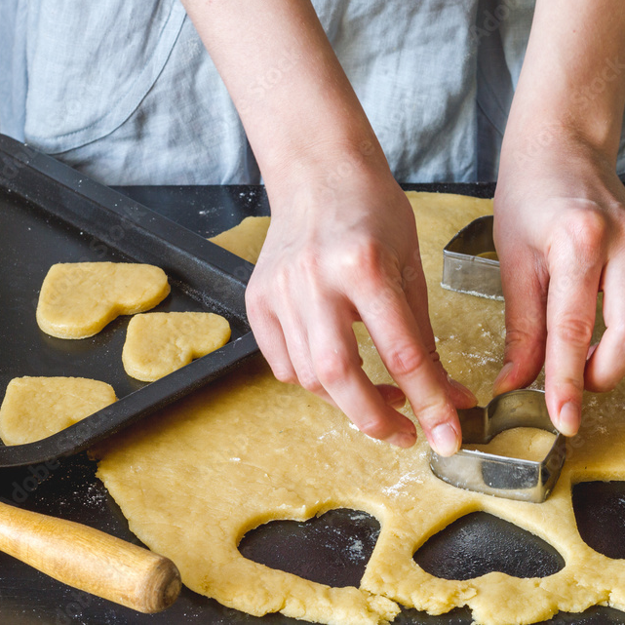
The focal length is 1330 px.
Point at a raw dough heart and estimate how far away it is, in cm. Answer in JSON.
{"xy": [97, 295], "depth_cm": 66.8}
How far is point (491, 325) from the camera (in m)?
0.66
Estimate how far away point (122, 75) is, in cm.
75.7
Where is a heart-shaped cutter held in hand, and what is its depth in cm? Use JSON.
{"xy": [503, 465], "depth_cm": 55.1}
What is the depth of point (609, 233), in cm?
55.9
